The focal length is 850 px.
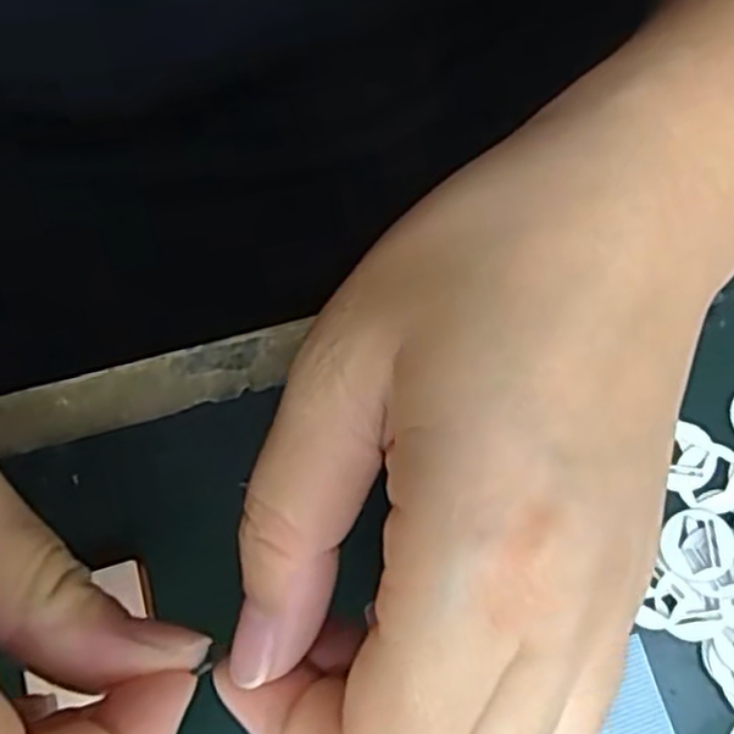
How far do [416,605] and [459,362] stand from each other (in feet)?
0.122

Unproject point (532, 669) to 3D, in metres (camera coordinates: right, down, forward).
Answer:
(0.027, 0.048, 0.133)

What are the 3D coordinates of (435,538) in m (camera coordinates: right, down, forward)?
(0.011, 0.026, 0.126)

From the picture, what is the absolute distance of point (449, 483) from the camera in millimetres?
127

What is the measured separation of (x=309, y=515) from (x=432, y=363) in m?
0.037

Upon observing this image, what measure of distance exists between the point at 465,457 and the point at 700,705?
0.115 meters

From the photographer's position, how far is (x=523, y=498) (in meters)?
0.125

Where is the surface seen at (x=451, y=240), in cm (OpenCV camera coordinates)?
(1.5, -2.2, 14.6)

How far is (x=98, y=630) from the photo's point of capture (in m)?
0.159

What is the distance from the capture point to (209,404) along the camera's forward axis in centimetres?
23.4

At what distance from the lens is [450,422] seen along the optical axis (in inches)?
5.10

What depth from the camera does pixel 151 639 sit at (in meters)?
0.161

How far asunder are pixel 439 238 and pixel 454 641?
67 mm

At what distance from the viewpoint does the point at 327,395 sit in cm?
15.0

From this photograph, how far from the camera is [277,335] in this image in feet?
0.775

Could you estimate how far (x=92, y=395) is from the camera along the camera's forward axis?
0.781 ft
